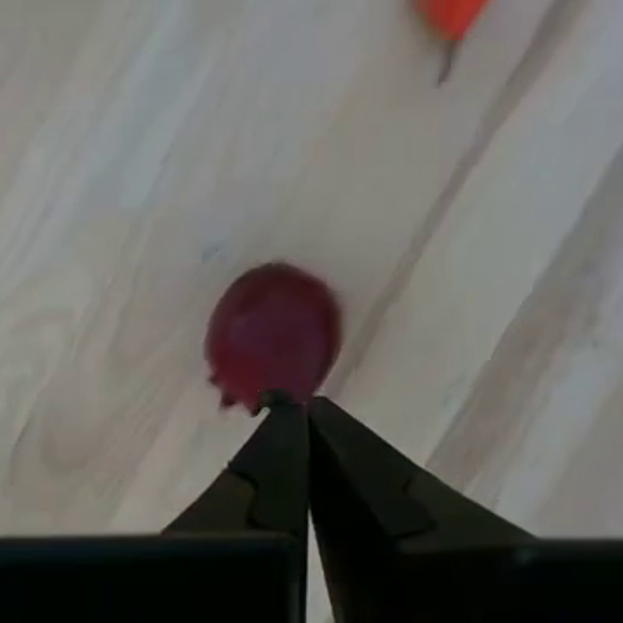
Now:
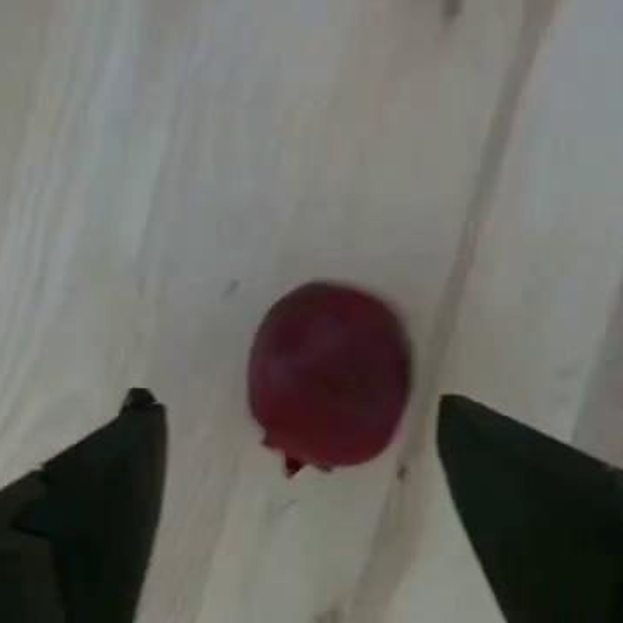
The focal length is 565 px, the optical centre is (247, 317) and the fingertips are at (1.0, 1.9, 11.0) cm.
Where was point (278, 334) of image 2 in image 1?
[242, 298]
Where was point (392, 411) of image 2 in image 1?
[316, 377]
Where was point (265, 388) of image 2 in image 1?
[222, 339]
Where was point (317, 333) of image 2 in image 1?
[273, 304]
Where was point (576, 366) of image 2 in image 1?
[464, 377]
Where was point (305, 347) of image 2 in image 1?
[261, 313]
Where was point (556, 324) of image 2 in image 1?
[458, 342]
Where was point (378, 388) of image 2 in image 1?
[309, 358]
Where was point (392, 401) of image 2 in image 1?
[317, 370]
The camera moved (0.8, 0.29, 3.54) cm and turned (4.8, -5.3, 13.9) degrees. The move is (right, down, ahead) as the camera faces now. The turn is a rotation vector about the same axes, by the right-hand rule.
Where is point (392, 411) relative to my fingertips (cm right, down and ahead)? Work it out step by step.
Match in image 1: (316, 377)
Lens distortion: small
Without the rotation = (316, 377) rotated by (-4.8, 5.3, -13.9) degrees = (389, 401)
Parallax in y = 401 − 411 = -10 px
Pixels from centre = 401 − 317 = 84 px
Depth = (focal length × move down − pixels from centre × move ahead) ÷ parallax = (565 × 0.29 − 84 × 3.54) ÷ (-10) = (163.85 − 297.36) ÷ (-10) = -133.51 ÷ (-10) = 13.4 cm
Right of the camera = (x − centre x) × depth ÷ focal length = (392 − 247) × 13.4 ÷ 565 = 3.4 cm
Down from the camera = (y − centre y) × depth ÷ focal length = (411 − 317) × 13.4 ÷ 565 = 2.2 cm
From the fingertips = (right, down, depth) − fingertips = (3.4, 2.2, 13.4) − (1.0, 1.9, 11.0) = (2.4, 0.3, 2.4) cm
Between the fingers? no
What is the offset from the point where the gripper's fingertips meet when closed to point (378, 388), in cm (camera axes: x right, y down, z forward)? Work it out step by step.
Match in image 1: (309, 358)
Lens distortion: small
Without the rotation = (309, 358) rotated by (-4.8, 5.3, -13.9) degrees = (377, 384)
Parallax in y = 384 − 388 = -4 px, too small to triangulate
Depth by eye ≈ 13.0 cm
Right of the camera = (x − centre x) × depth ÷ focal length = (378 − 247) × 13.0 ÷ 565 = 3.0 cm
Down from the camera = (y − centre y) × depth ÷ focal length = (388 − 317) × 13.0 ÷ 565 = 1.6 cm
From the fingertips = (right, down, depth) − fingertips = (3.0, 1.6, 13.0) − (1.0, 1.9, 11.0) = (2.0, -0.3, 2.0) cm
Between the fingers? no
